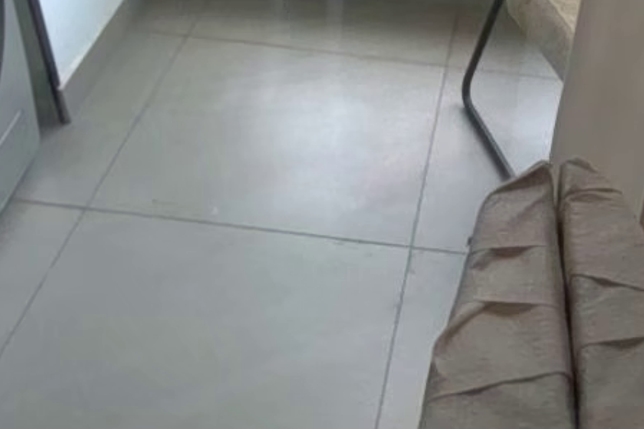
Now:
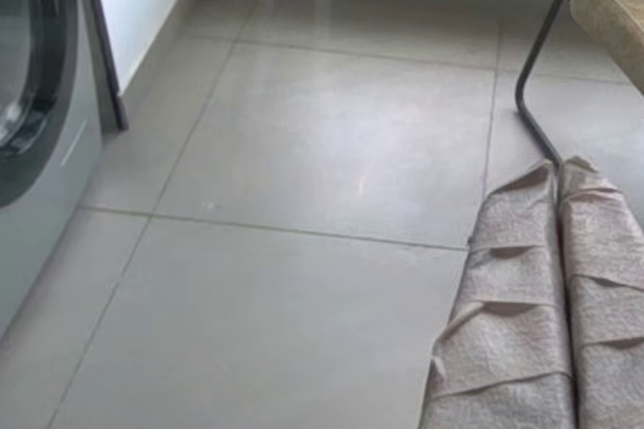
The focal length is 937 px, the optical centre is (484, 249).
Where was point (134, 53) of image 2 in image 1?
[77, 47]
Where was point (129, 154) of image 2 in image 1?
[68, 147]
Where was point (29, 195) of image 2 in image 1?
out of view
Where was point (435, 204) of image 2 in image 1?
[372, 200]
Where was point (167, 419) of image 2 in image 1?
[83, 412]
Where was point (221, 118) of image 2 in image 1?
[164, 112]
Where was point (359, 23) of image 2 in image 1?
[311, 19]
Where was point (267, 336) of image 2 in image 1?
[191, 330]
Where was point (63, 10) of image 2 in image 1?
out of view
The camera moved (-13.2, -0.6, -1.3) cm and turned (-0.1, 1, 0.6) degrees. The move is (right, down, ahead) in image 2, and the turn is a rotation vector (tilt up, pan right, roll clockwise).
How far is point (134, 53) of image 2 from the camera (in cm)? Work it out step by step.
Match in image 1: (77, 47)
Lens distortion: small
Without the rotation = (77, 47) rotated by (0.1, -1, -0.6) degrees = (55, 48)
Disparity in x = 55 − 134 = -79 px
Pixels from centre = 55 − 484 = -429 px
Depth = (focal length × move right − pixels from centre × move ahead) ÷ disparity = (937 × (-13.2) − (-429) × (-1.3)) ÷ (-79) = (-12368.4 − 557.7) ÷ (-79) = -12926.1 ÷ (-79) = 163.6 cm
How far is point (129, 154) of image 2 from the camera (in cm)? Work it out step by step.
Match in image 1: (68, 147)
Lens distortion: small
Without the rotation = (68, 147) rotated by (0.1, -1, -0.6) degrees = (47, 149)
Disparity in x = 47 − 129 = -82 px
Pixels from centre = 47 − 484 = -437 px
Depth = (focal length × move right − pixels from centre × move ahead) ÷ disparity = (937 × (-13.2) − (-437) × (-1.3)) ÷ (-82) = (-12368.4 − 568.1) ÷ (-82) = -12936.5 ÷ (-82) = 157.8 cm
